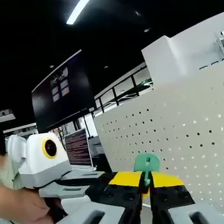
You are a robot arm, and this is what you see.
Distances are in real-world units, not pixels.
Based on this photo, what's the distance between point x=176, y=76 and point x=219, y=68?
Straight line: 255.5 cm.
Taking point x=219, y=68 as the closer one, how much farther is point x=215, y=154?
3.0 cm, approximately.
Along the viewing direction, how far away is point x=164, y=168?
It's about 29.4 cm away.
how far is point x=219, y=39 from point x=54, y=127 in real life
It's about 228.8 cm.
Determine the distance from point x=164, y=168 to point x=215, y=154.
Straight line: 13.6 cm.
